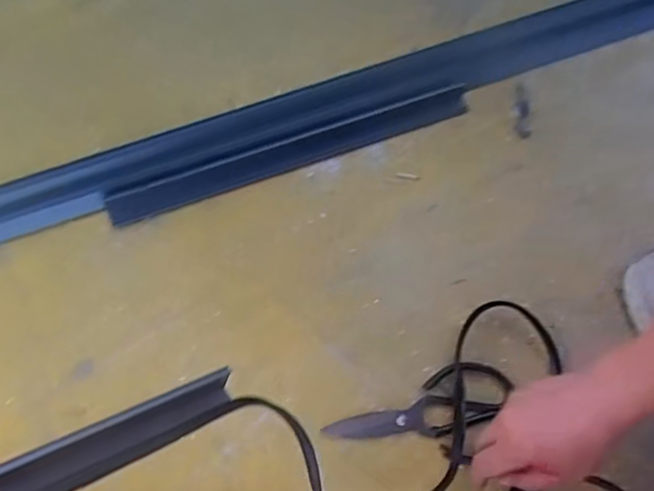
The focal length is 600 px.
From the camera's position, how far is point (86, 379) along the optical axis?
0.613 m

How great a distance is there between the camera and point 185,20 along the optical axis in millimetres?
965

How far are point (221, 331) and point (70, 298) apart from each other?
0.559ft

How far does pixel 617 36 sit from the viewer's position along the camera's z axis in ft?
2.847

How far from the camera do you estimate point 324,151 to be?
0.745m

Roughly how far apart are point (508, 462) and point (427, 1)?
2.197ft

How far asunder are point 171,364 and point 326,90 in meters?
0.380

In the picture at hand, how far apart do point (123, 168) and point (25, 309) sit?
0.647ft

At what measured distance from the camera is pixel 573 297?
70.1 cm

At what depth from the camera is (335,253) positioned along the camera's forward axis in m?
0.708

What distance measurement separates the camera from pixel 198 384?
42.4cm

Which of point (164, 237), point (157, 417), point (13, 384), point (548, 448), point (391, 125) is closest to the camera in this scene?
point (157, 417)

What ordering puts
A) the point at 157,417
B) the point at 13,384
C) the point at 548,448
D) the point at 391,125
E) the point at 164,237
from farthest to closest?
1. the point at 391,125
2. the point at 164,237
3. the point at 13,384
4. the point at 548,448
5. the point at 157,417

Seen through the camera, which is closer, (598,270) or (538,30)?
(598,270)

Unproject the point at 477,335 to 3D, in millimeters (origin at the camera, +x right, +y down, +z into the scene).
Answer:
(163, 100, 674)

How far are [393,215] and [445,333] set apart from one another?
156 millimetres

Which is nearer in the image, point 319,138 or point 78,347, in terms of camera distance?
point 78,347

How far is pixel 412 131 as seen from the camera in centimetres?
77.1

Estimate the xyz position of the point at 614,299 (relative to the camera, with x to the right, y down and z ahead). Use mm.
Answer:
(315, 63, 701)

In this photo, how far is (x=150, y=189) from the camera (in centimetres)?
69.2

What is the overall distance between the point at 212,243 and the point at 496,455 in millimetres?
372

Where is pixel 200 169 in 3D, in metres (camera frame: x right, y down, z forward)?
(-0.150, -0.089, 0.706)

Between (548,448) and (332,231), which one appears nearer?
(548,448)
